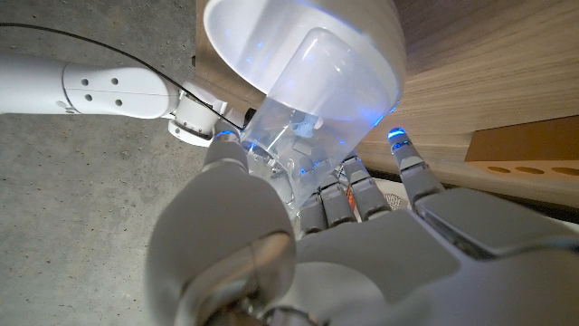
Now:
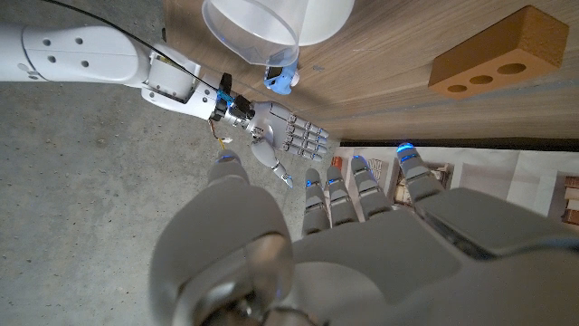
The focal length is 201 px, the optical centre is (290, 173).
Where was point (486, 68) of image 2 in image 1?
[538, 164]
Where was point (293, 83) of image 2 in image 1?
[316, 127]
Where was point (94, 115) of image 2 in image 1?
[121, 128]
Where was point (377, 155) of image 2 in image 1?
[396, 191]
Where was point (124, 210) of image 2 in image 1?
[139, 220]
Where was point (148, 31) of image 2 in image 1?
[179, 50]
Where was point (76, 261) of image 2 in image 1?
[90, 265]
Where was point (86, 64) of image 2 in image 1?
[119, 103]
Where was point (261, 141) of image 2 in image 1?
[279, 177]
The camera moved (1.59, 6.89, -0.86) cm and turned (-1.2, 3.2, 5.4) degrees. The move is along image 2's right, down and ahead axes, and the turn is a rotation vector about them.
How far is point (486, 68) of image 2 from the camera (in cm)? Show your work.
Match in image 1: (538, 164)
Lens distortion: small, but non-square pixels can throw off triangulation
Depth: about 21.3 cm
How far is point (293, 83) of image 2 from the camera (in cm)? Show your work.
Match in image 1: (316, 127)
Lens distortion: small, but non-square pixels can throw off triangulation
Depth: about 41.2 cm
